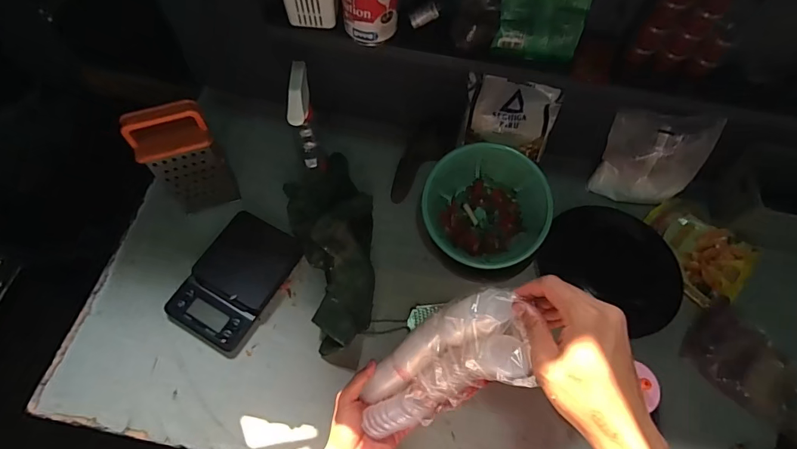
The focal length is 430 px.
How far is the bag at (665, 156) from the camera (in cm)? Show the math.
Opposite edges: (587, 189), (726, 119)
Real size: about 25.5 cm
Apparent size = sqrt((726 - 587)^2 + (189 - 119)^2) = 156 px
Distance from the camera = focal length * real size / apparent size = 430 * 25.5 / 156 = 70.3 cm
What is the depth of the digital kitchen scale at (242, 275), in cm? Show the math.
Opposite edges: (276, 227), (196, 337)
Real size: about 21.1 cm
Apparent size = sqrt((276 - 196)^2 + (337 - 227)^2) = 136 px
Distance from the camera = focal length * real size / apparent size = 430 * 21.1 / 136 = 66.7 cm
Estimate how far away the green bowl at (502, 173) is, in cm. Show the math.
Opposite edges: (420, 206), (553, 206)
Real size: about 21.2 cm
Apparent size = 553 - 420 = 133 px
Distance from the camera = focal length * real size / apparent size = 430 * 21.2 / 133 = 68.5 cm
